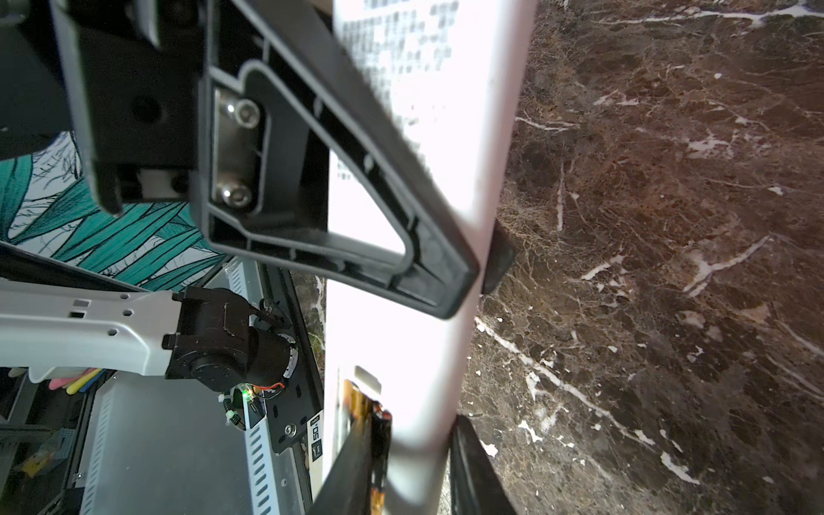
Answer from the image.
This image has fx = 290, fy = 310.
How far is the orange-and-black battery at (x=381, y=434) laterally from where the fingertips are (centimetres)? Answer in JSON. Use signs: + is right. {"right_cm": -0.7}
